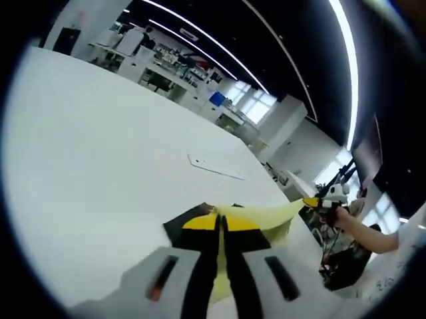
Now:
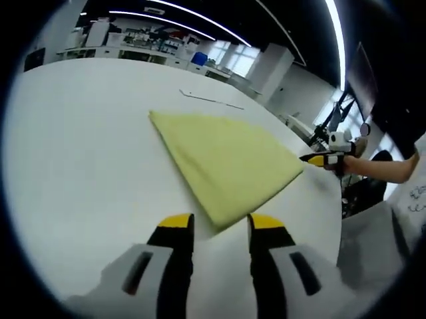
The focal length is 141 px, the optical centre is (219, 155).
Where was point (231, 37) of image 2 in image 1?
[252, 81]
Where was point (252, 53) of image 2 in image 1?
[269, 101]
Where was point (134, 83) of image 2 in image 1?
[144, 136]
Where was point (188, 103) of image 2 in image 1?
[191, 177]
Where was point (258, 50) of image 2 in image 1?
[275, 99]
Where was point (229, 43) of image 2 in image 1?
[249, 86]
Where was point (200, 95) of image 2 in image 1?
[206, 162]
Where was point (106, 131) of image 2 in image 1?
[111, 213]
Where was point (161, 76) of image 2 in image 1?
[173, 126]
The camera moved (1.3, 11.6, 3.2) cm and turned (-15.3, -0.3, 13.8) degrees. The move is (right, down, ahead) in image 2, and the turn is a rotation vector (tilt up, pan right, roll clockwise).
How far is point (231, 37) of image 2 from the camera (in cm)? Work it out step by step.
In image 1: (252, 81)
Lens distortion: too large to triangulate
Depth by eye ≈ 487.4 cm
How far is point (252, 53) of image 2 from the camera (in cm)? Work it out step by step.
In image 1: (269, 101)
Lens distortion: too large to triangulate
Depth by eye ≈ 465.7 cm
